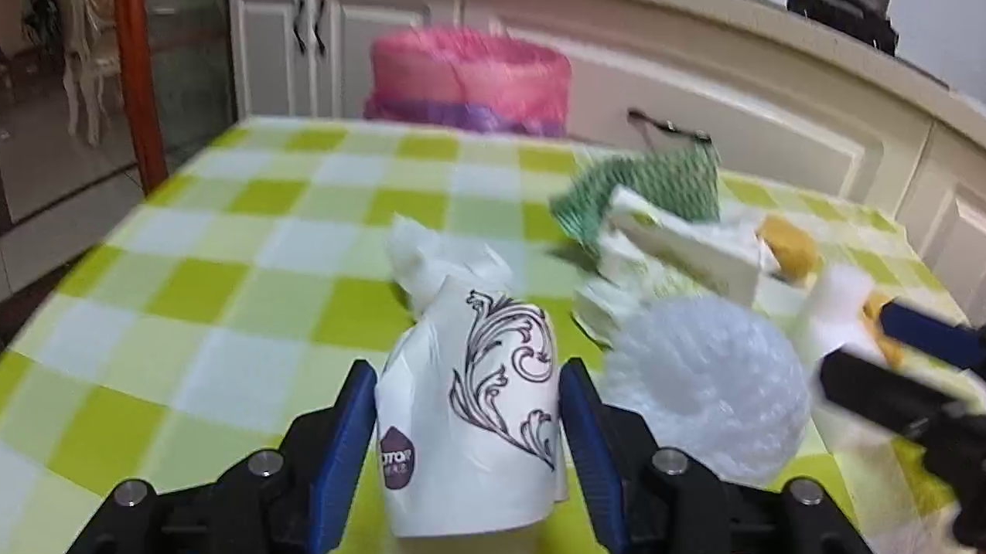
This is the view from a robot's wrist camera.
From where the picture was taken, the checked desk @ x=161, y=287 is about two hundred fifty-one millimetres away.
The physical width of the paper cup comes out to forty-one millimetres.
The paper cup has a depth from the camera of ninety-six millimetres.
